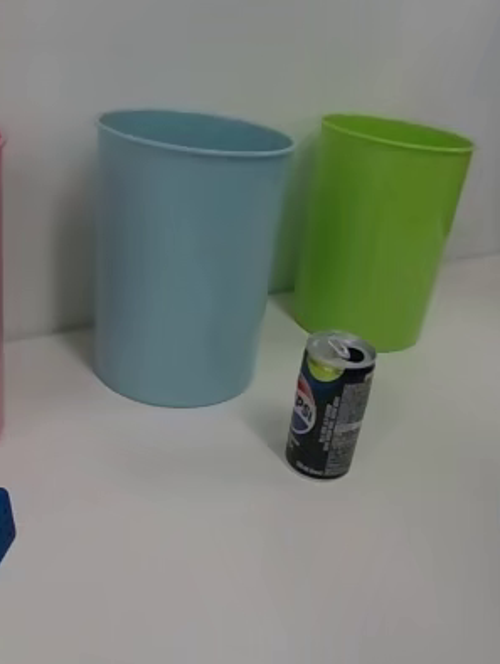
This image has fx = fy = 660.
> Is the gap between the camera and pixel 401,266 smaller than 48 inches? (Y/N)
Y.
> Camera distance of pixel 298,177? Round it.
Around 29 inches.
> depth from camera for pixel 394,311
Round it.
Around 26 inches.
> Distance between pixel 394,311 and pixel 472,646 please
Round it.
Around 14 inches.
